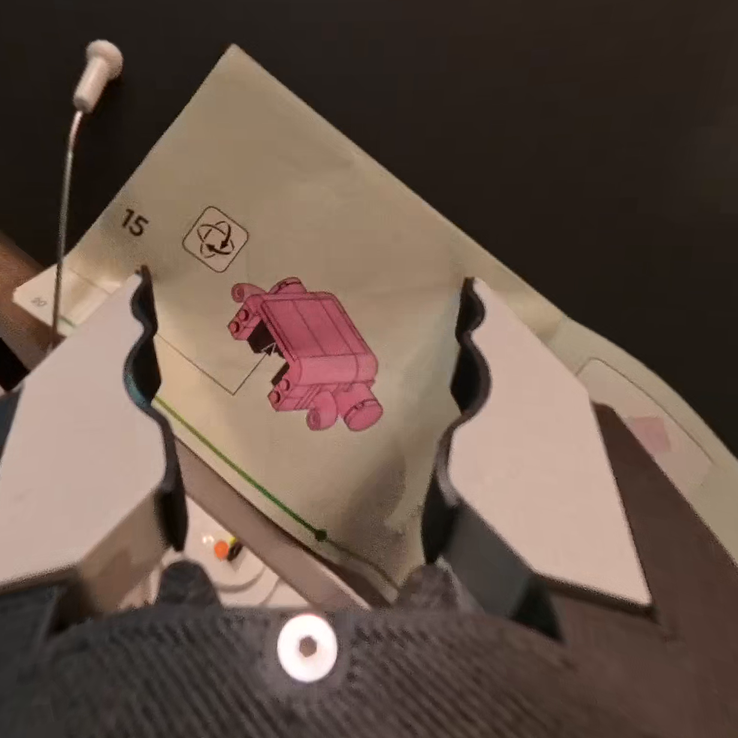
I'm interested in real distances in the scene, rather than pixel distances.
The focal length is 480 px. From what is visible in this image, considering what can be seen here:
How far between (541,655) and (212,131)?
140 millimetres

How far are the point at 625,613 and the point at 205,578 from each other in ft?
0.17

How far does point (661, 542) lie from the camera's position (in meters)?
0.07

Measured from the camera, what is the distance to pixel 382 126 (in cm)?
13.8

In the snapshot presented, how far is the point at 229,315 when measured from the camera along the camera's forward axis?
0.14 meters

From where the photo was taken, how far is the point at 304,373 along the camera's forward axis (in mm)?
142

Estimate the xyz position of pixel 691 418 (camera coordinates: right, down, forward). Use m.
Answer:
(0.095, 0.012, 0.162)

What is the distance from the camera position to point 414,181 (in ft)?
0.46

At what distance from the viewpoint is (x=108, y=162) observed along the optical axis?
0.13m

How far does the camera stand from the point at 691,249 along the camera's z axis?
0.15 metres

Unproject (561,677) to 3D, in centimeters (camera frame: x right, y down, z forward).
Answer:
(1.8, 3.0, 5.5)

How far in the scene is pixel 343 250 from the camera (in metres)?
0.14

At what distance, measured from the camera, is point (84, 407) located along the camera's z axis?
79 mm

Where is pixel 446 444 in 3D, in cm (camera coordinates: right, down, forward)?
(1.1, 1.1, 8.3)

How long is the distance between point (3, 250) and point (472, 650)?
6.26 inches
